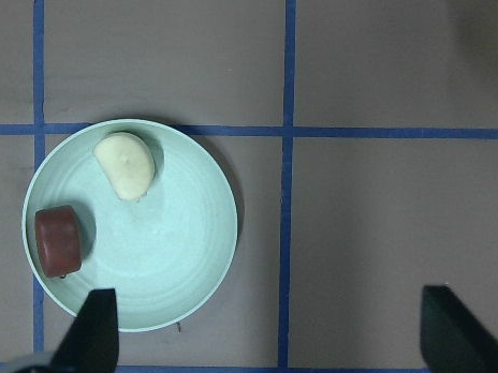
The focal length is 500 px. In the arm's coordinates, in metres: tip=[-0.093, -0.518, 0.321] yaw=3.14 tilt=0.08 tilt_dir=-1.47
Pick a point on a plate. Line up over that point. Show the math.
Plate: pixel (161, 248)
Going straight down, the gripper lands at: (243, 172)
Gap right in the image ≈ -0.080 m
Gap up in the image ≈ -0.073 m
Image right, in the arm's axes = (cos(yaw), sin(yaw)) = (cos(3.14), sin(3.14)) = (-1.000, 0.002)
Image up, in the arm's axes = (-sin(yaw), cos(yaw)) = (-0.002, -1.000)
Move = gap right × image right + gap up × image up = -0.080 × (-1.000, 0.002) + (-0.073) × (-0.002, -1.000) = (0.080, 0.073) m
New position = tip + move = (-0.093, -0.518) + (0.080, 0.073) = (-0.013, -0.445) m
Distance to move = √(0.080² + 0.073²) = 0.108 m
Lined up before moving (within 0.02 m)? 0.108 ≥ 0.02, so no
